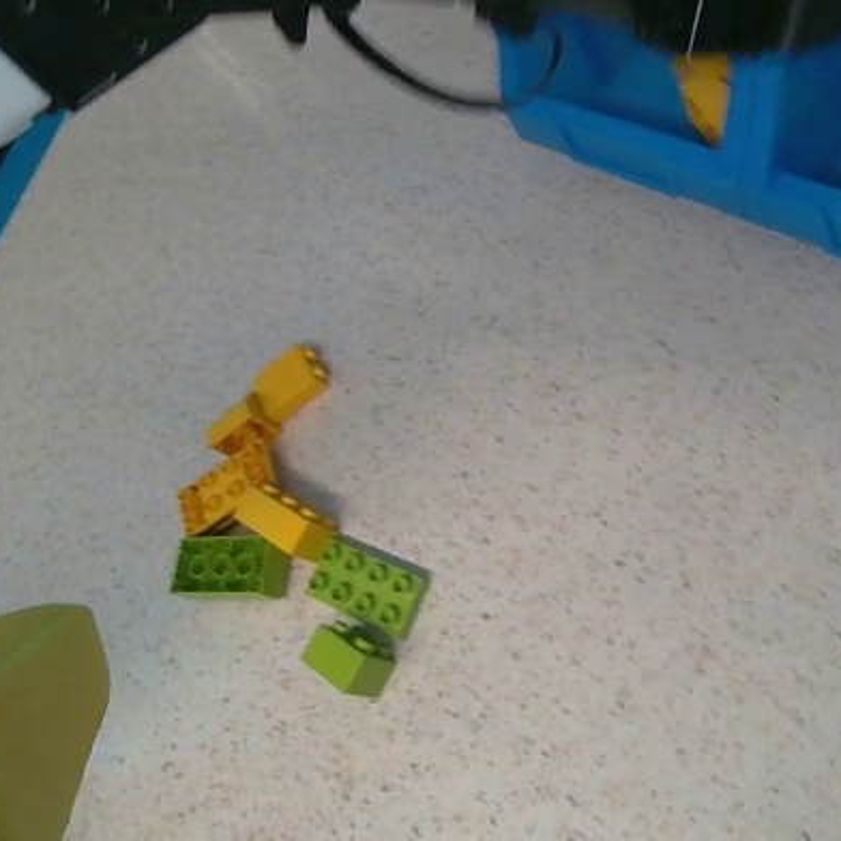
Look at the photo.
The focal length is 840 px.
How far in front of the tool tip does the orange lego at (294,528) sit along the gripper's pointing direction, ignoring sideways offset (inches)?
Approximately 10.9in.

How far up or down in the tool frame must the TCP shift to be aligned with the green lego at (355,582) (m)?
Down: 0.234m.

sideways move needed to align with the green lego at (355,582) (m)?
Left: 0.072m.

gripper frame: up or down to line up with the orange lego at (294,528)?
Down.

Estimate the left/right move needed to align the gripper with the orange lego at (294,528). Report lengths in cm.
Left: 10.4cm.

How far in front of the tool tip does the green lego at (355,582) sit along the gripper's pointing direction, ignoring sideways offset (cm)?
Approximately 26.3cm.

